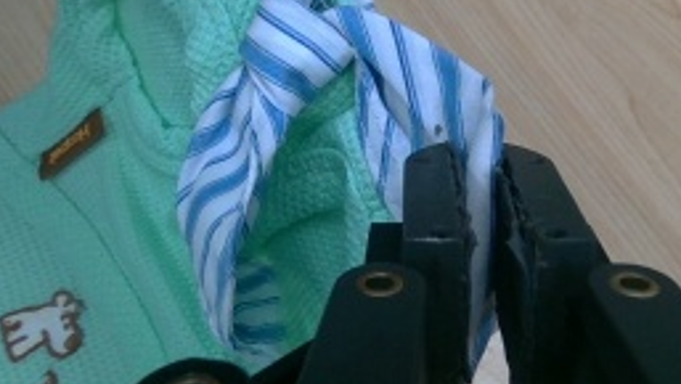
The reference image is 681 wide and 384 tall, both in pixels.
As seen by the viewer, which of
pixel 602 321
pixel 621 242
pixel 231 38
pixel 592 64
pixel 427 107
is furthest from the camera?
pixel 592 64

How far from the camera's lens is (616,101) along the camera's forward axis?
0.219 meters

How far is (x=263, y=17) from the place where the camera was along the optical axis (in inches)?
3.72

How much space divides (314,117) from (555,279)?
4.9 cm

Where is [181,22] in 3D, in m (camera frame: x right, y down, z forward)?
(-0.032, -0.034, 0.120)

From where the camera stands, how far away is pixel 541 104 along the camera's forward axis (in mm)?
220

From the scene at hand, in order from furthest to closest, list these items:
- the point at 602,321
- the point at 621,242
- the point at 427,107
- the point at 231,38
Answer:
1. the point at 621,242
2. the point at 231,38
3. the point at 427,107
4. the point at 602,321

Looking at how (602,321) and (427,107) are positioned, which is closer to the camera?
(602,321)

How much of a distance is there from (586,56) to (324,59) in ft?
0.566

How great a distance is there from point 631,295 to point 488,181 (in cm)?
2.6

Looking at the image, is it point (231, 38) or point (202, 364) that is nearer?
point (202, 364)

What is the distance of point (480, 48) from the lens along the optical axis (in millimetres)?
229

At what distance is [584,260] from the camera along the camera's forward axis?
0.069m

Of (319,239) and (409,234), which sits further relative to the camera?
(319,239)

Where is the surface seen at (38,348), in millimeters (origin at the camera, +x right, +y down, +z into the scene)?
(-91, 47, 195)

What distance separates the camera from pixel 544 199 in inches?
3.01

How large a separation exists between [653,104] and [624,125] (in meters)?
0.017

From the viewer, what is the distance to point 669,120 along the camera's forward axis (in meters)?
0.215

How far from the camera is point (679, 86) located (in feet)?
0.722

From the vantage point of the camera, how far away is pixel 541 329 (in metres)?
0.071

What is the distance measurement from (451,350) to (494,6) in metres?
0.196

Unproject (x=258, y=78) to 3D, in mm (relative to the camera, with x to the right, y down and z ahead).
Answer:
(-13, -19, 95)
